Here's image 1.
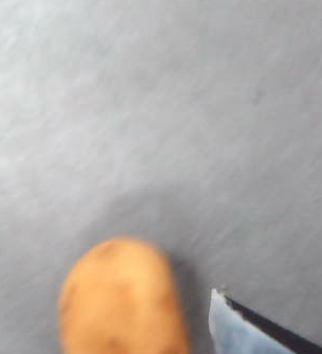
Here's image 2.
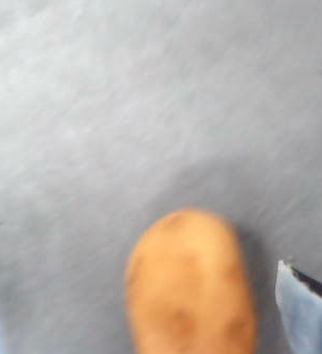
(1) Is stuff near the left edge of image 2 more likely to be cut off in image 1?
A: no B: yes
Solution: B
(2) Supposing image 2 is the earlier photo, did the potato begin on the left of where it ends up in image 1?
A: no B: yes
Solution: A
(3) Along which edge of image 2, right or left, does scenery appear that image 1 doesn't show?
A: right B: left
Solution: B
